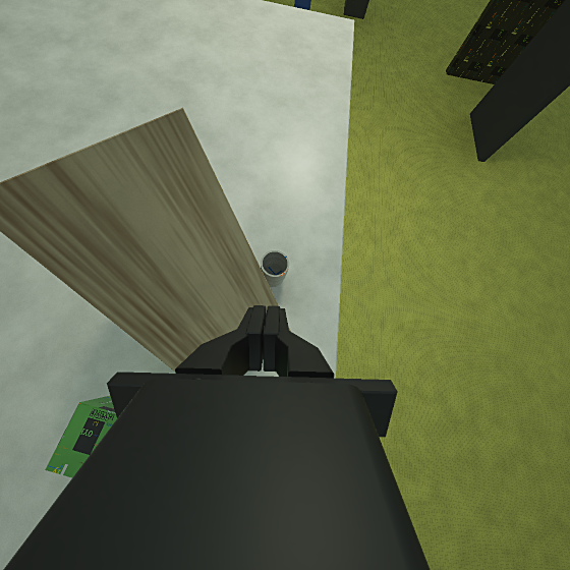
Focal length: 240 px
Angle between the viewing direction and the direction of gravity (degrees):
19°
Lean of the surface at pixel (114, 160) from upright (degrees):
38°
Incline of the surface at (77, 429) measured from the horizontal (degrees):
0°
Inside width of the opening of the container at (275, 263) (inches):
1in
